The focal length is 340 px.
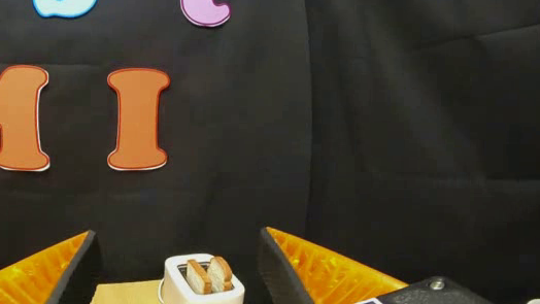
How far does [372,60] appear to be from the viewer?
85.6cm

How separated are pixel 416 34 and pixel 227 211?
75.0 centimetres

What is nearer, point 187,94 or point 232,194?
point 187,94

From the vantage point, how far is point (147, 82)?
780 mm

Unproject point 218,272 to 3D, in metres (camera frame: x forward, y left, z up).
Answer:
(0.568, 0.077, -0.253)

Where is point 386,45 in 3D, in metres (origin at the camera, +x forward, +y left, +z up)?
(0.823, -0.335, 0.300)

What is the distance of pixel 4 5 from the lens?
1.816ft

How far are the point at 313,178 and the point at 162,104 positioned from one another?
52.1 centimetres

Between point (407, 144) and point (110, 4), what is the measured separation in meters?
0.871

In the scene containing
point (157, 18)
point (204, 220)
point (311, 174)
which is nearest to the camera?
point (157, 18)

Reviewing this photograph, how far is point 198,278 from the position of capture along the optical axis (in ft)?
1.814

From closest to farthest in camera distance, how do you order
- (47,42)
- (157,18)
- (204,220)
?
(47,42) < (157,18) < (204,220)

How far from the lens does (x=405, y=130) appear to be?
0.795 meters

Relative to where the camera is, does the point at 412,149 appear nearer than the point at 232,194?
Yes

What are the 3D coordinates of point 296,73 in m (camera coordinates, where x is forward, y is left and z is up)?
(0.991, -0.087, 0.266)

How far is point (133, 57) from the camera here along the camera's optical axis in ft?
2.471

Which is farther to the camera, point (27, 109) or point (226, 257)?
point (226, 257)

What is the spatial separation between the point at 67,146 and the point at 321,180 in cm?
72.0

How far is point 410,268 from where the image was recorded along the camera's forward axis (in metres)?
0.759

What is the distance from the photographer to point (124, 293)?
72.9 cm

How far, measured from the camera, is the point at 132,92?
2.507 ft

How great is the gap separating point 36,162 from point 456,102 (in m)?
1.028

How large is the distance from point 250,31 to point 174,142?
0.430m
